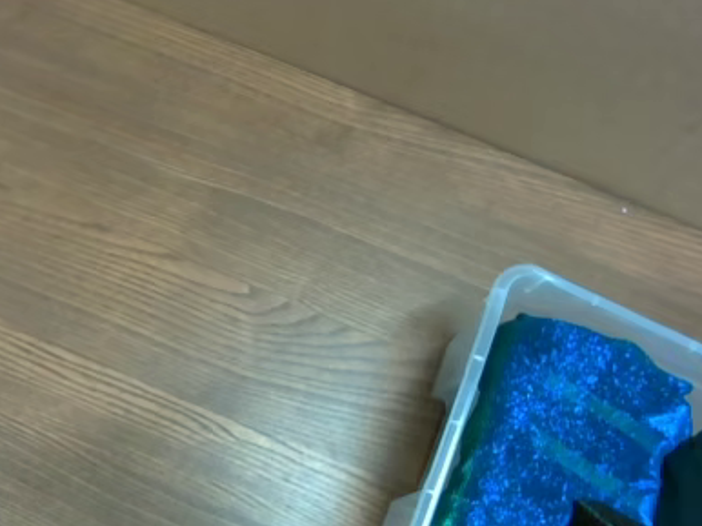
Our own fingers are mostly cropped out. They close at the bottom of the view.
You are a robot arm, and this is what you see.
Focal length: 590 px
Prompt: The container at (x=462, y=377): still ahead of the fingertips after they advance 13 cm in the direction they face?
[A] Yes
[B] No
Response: [A] Yes

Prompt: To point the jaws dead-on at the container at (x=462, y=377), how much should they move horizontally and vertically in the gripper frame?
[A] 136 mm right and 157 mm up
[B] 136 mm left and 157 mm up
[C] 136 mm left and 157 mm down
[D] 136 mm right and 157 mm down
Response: [D] 136 mm right and 157 mm down

